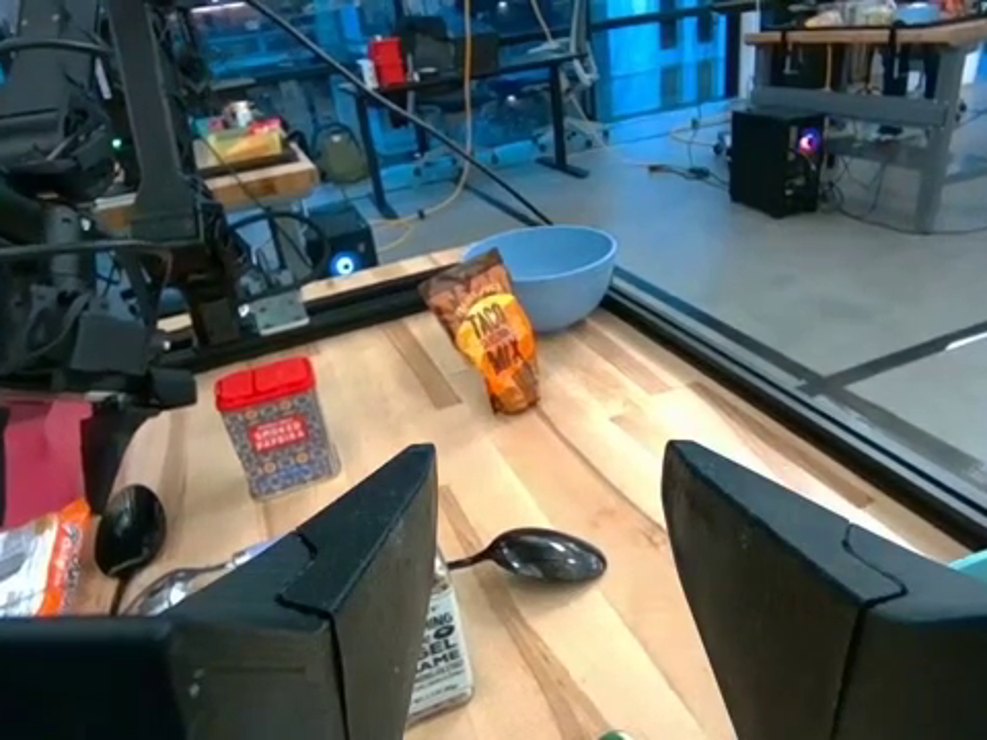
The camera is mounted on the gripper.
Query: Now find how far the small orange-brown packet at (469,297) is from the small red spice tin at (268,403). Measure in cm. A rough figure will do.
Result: 17 centimetres.
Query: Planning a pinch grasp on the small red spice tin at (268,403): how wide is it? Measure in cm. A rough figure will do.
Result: 6 centimetres.
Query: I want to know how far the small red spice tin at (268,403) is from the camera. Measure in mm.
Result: 445 millimetres.
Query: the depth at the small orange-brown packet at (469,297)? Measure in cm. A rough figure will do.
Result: 51 centimetres.
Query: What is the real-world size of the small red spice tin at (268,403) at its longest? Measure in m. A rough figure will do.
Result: 0.09 metres.
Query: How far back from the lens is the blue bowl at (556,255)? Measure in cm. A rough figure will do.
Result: 70 centimetres.
